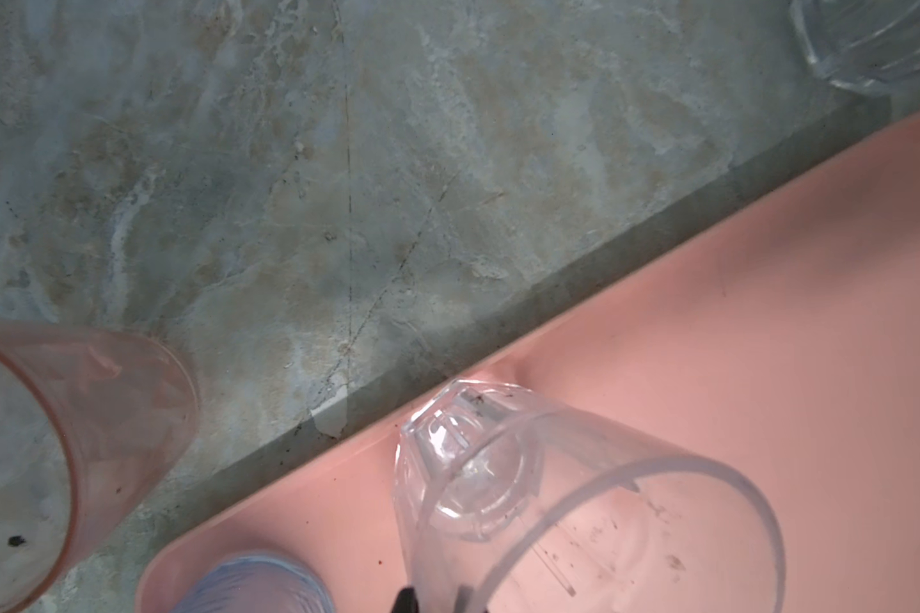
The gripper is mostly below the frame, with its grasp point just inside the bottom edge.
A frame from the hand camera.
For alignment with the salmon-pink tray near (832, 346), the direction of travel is right.
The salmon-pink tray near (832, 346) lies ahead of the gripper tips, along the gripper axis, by 98 millimetres.
